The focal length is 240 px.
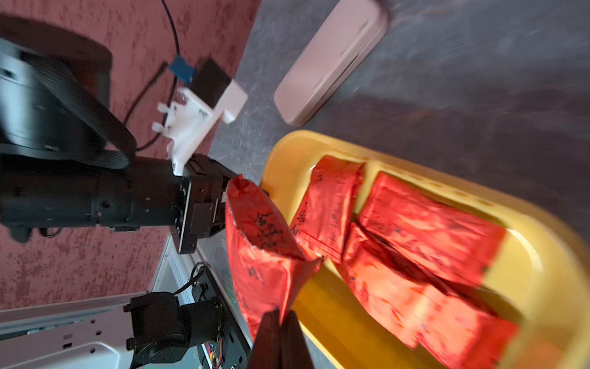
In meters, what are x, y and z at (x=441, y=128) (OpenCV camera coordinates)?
(0.137, -0.049, 0.237)

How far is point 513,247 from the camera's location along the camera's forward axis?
0.186m

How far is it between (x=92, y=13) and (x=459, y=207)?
0.575m

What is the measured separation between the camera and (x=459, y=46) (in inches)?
9.36

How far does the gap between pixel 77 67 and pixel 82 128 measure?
3.3 centimetres

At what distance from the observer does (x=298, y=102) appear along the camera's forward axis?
328mm

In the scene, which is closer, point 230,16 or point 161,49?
point 161,49

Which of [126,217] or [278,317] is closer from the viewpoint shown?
[278,317]

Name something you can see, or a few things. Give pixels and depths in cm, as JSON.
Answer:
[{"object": "pale pink flat case", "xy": [331, 54], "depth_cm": 30.0}, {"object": "box", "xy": [328, 288], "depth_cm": 26.3}]

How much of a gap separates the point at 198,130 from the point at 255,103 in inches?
10.49

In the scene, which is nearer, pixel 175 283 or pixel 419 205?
pixel 419 205

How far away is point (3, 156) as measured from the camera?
136 mm

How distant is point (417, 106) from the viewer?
254 millimetres

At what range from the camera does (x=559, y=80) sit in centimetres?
19.1

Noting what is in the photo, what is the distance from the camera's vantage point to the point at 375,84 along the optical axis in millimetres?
288

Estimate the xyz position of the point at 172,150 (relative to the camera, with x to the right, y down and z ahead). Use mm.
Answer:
(-106, -27, 200)

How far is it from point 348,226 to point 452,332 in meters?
0.109

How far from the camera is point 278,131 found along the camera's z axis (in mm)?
390
